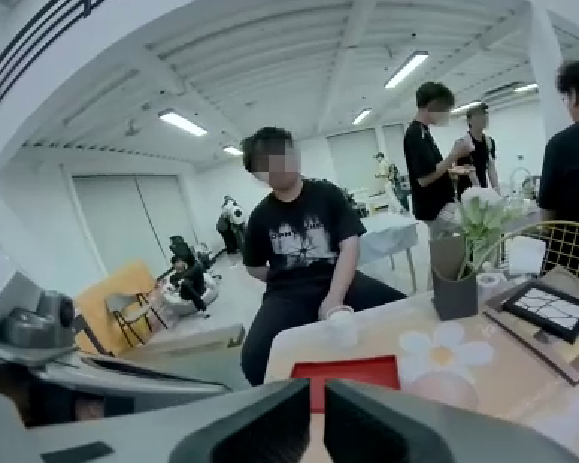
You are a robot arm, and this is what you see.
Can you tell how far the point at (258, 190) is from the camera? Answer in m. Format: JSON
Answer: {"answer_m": 5.02}
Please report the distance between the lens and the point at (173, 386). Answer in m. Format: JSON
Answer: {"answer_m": 0.10}
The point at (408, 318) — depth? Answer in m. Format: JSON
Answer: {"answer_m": 0.43}
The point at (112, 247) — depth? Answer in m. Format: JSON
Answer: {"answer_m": 3.08}
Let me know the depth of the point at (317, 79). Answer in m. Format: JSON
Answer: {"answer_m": 3.13}
